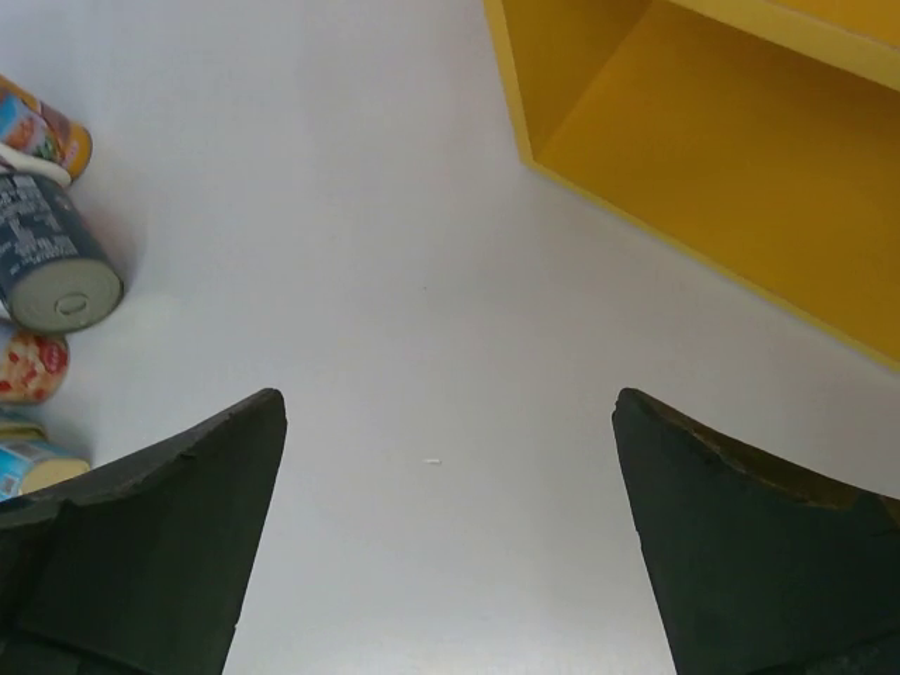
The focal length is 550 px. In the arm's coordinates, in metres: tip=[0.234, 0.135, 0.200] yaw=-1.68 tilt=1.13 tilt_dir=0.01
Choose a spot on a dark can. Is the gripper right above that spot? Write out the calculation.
Dark can: at (61, 287)
Where the gripper would land: (528, 434)
Gap right in the image ≈ -0.327 m
Gap up in the image ≈ 0.107 m
Image right, in the arm's axes = (cos(yaw), sin(yaw)) = (cos(-1.68), sin(-1.68)) = (-0.109, -0.994)
Image up, in the arm's axes = (-sin(yaw), cos(yaw)) = (0.994, -0.109)
Move = gap right × image right + gap up × image up = -0.327 × (-0.109, -0.994) + 0.107 × (0.994, -0.109) = (0.142, 0.313) m
Goal = tip + move = (0.234, 0.135) + (0.142, 0.313) = (0.376, 0.448) m
Distance to move = √(0.142² + 0.313²) = 0.344 m
Lined up (within 0.02 m)? 0.344 ≥ 0.02, so no
